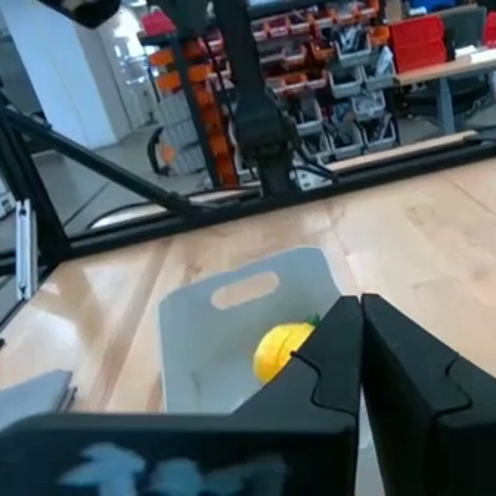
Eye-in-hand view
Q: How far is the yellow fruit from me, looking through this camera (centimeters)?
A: 37.0
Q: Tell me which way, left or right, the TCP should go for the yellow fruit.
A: left
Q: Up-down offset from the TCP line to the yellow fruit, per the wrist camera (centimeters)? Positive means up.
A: -15.0
